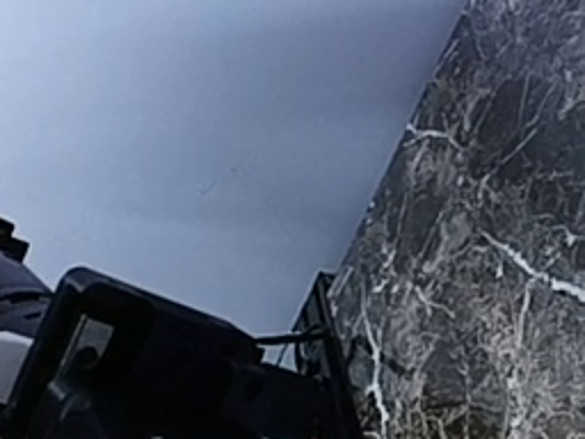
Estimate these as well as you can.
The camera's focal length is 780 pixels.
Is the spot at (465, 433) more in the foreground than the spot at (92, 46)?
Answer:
yes
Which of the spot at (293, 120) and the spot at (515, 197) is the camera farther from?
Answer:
the spot at (293, 120)
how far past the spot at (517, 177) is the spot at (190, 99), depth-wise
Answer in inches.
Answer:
11.5 inches
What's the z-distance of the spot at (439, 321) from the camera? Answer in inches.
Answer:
20.2 inches
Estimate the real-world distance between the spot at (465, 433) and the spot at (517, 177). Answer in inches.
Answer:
6.4 inches
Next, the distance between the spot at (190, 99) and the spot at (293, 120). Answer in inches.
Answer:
4.1 inches
